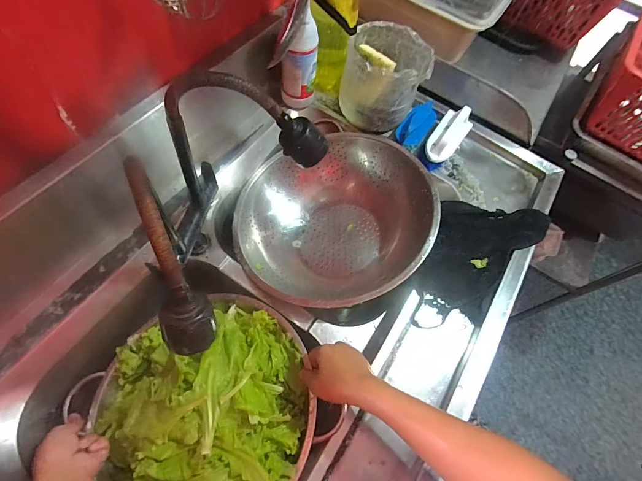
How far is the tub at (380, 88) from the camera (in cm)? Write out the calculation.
Opposite edges: (385, 21), (385, 133)
Actual size across the line of sight ~ 22.1 cm
Apparent size = 133 - 21 = 112 px
Focal length ~ 340 px
Distance = focal length * actual size / apparent size = 340 * 22.1 / 112 = 67.1 cm
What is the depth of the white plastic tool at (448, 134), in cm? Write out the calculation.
Opposite edges: (469, 107), (429, 161)
Actual size across the line of sight ~ 13.3 cm
Apparent size = sqrt((469 - 429)**2 + (161 - 107)**2) = 67 px
Distance = focal length * actual size / apparent size = 340 * 13.3 / 67 = 67.5 cm
